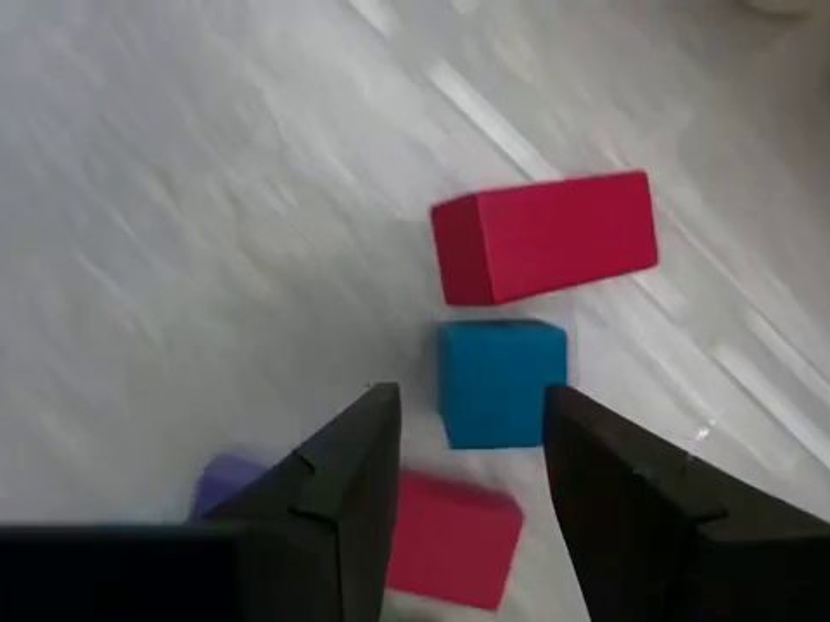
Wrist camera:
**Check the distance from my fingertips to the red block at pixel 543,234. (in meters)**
I estimate 0.059 meters.

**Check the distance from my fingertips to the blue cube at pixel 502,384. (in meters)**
I estimate 0.032 meters.

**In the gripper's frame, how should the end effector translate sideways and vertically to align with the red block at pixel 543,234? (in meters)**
The gripper should go 0.021 meters to the right and 0.022 meters up.

